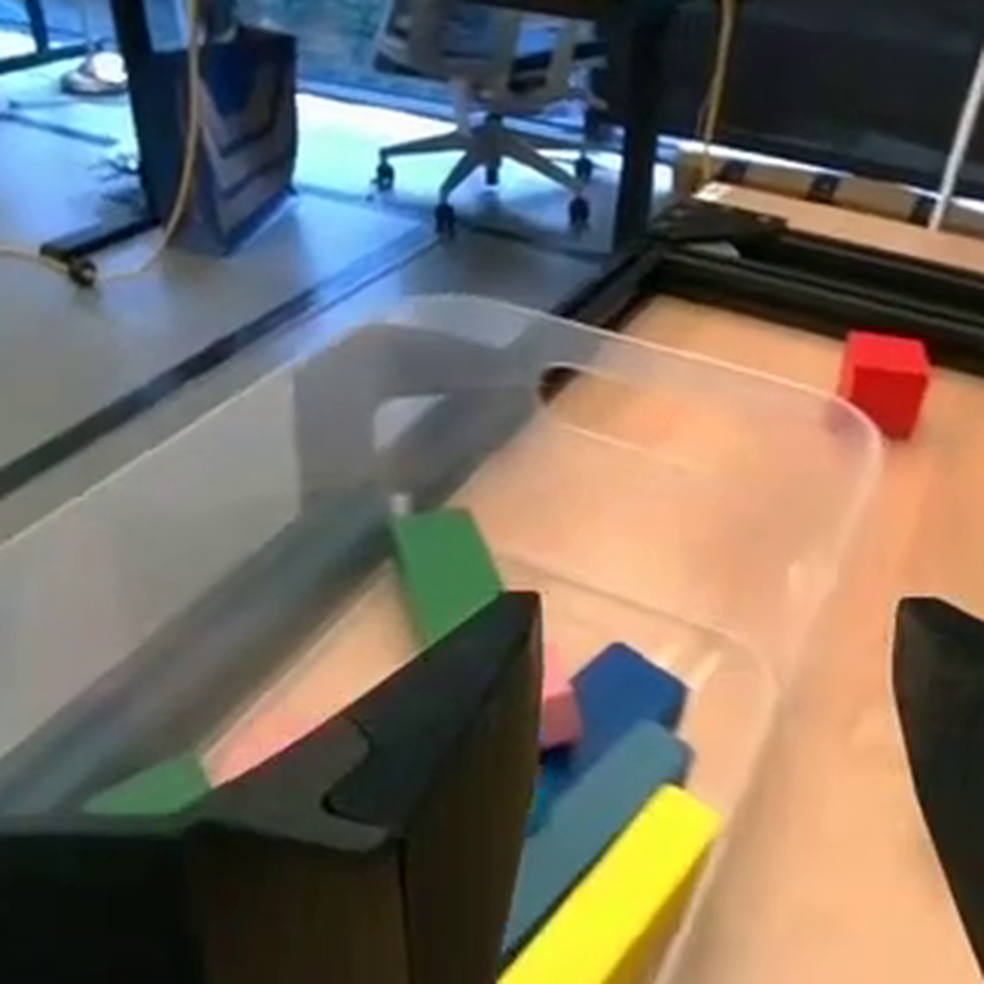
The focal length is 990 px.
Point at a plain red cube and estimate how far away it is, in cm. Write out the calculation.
Position in the image: (888, 367)
Edge pixels: (842, 378), (924, 391)
Size in the image = √((924 - 842)² + (391 - 378)²) = 83 px
Actual size ≈ 3.1 cm
Depth = focal length · actual size / size in the image = 990 · 3.1 / 83 = 37.0 cm
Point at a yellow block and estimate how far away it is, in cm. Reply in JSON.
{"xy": [583, 961], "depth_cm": 17.6}
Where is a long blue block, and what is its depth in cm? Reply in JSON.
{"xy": [644, 763], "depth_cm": 21.4}
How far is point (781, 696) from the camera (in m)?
0.27
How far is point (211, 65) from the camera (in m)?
2.48
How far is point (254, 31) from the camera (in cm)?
264.1
